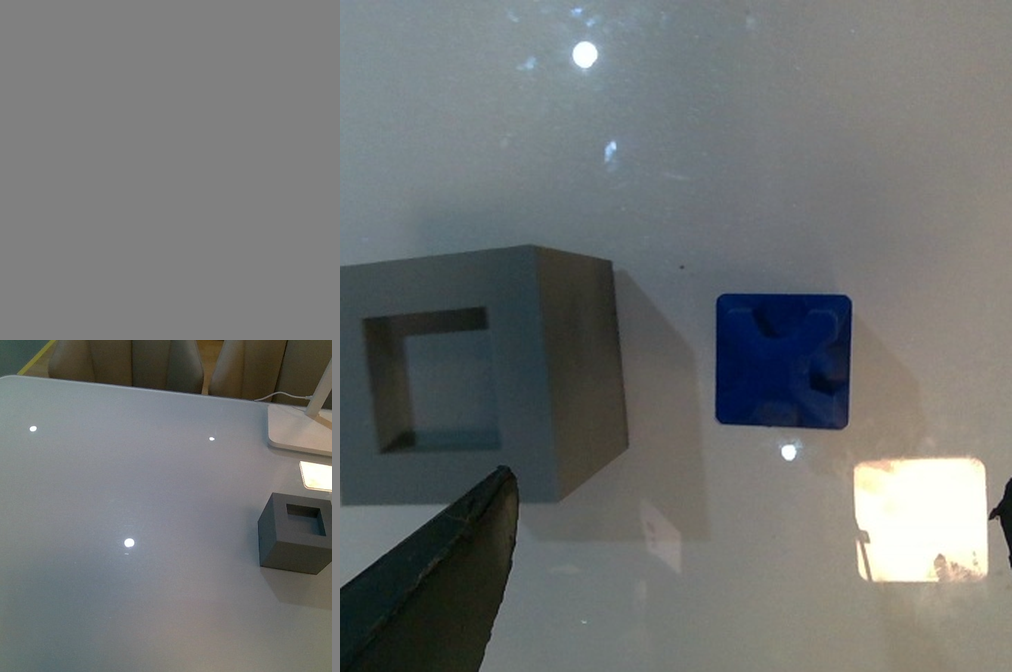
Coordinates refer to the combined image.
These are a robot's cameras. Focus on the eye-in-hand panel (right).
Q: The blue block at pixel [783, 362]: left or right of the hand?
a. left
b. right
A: b
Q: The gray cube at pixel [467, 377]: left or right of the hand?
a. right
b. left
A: b
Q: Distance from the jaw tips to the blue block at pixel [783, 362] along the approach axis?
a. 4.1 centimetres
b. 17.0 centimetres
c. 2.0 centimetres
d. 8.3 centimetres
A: d
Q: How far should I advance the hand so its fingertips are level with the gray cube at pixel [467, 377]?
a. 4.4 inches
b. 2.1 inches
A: a
